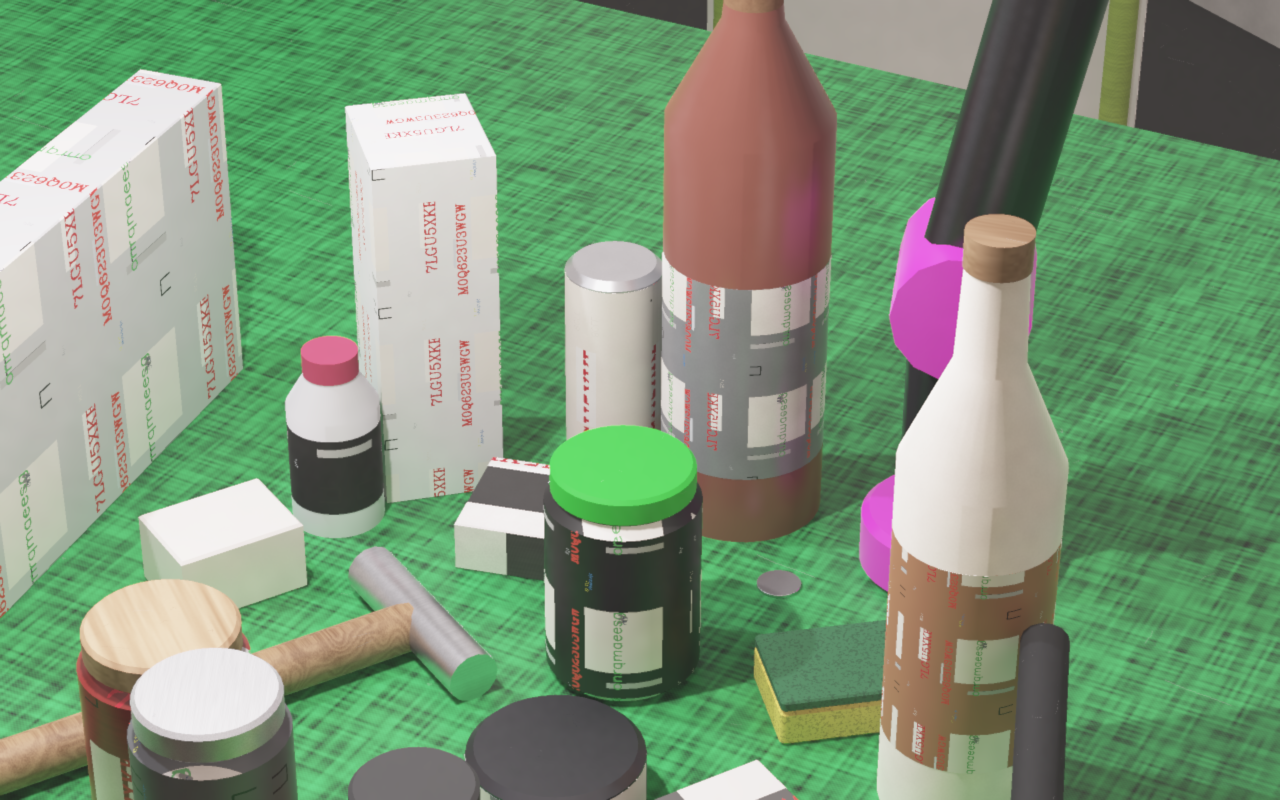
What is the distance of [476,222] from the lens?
1.523m

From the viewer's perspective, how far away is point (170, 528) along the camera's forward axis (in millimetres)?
1505

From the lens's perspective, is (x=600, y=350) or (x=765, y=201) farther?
(x=600, y=350)

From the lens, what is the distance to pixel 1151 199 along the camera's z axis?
191.1 centimetres

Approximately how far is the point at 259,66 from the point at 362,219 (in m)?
0.565

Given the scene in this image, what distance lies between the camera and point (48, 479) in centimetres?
152.4

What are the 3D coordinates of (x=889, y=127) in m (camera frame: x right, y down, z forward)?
(0.171, -0.187, 2.000)

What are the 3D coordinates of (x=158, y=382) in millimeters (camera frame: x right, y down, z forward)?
(-267, -10, 1620)

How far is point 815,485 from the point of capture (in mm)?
1579

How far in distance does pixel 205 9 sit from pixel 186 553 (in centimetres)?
77.6

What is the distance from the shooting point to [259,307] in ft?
5.849

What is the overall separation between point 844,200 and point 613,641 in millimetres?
564

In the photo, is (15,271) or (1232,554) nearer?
(15,271)

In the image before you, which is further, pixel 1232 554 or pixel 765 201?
pixel 1232 554

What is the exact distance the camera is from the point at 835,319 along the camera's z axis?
1774mm

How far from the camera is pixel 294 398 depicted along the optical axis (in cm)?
154.3

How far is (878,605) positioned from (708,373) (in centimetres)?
15.0
